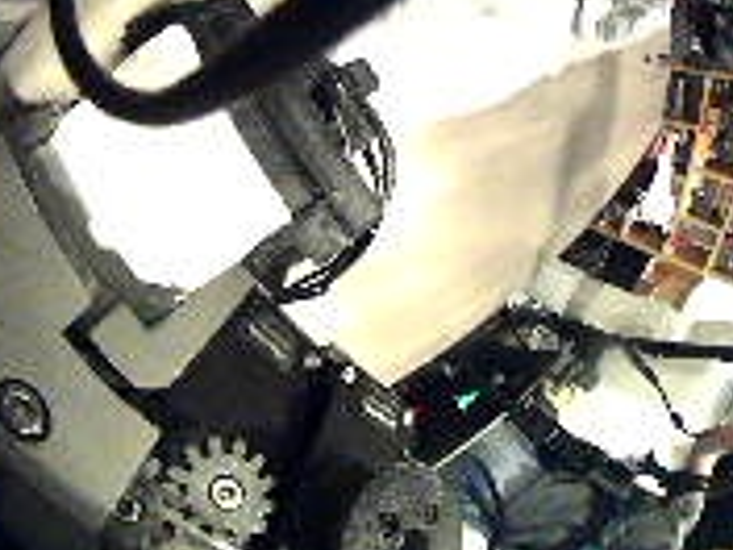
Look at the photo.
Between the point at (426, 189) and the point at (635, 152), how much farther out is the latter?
26.5cm.

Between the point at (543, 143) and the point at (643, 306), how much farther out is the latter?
13.8cm.

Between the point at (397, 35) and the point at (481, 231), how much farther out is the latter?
17.6cm.

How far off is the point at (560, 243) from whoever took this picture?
46.8cm.

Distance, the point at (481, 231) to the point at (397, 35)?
22.7cm.

